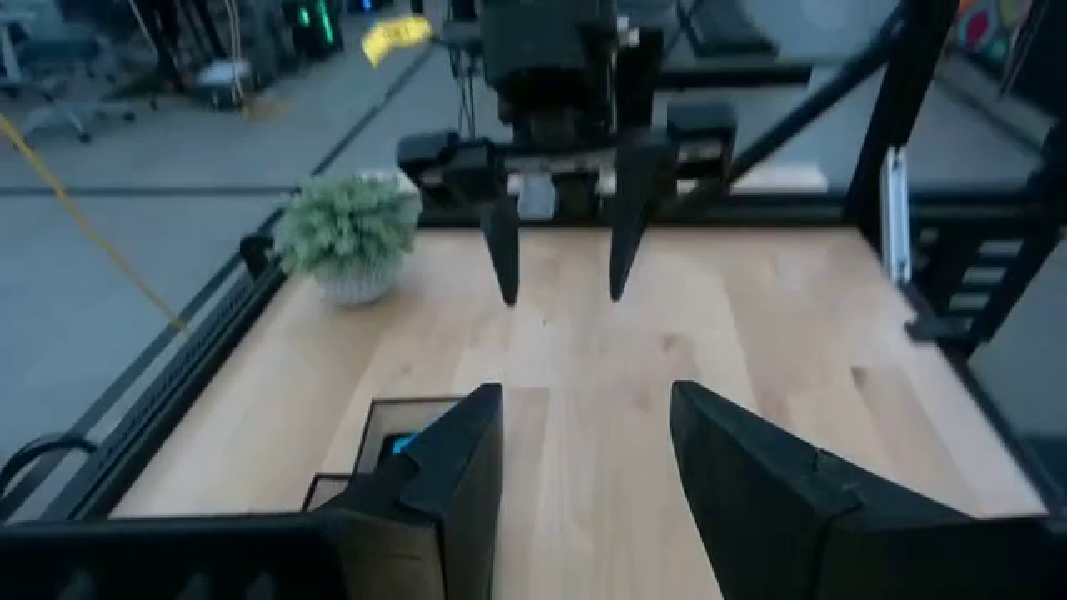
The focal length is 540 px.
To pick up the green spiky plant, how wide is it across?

5.6 inches.

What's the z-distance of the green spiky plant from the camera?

22.2 inches.

